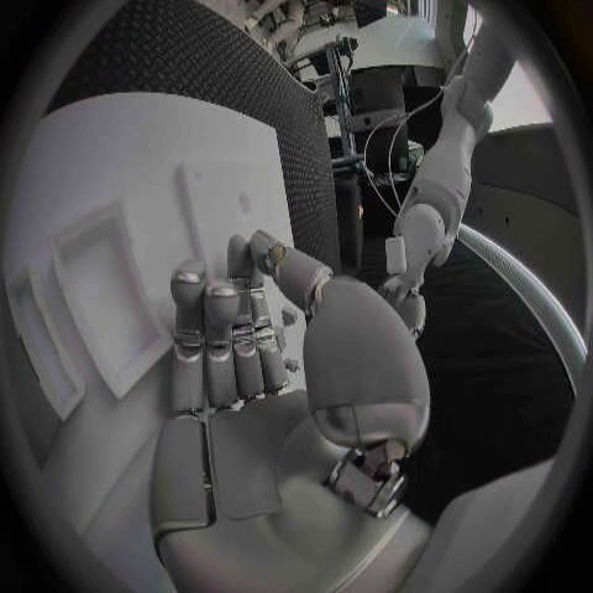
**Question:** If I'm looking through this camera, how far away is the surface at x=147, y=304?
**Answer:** 2.9 inches or so.

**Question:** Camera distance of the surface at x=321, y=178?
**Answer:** It's 15.6 inches away.

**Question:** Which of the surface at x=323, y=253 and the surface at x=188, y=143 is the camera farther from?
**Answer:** It's the surface at x=323, y=253.

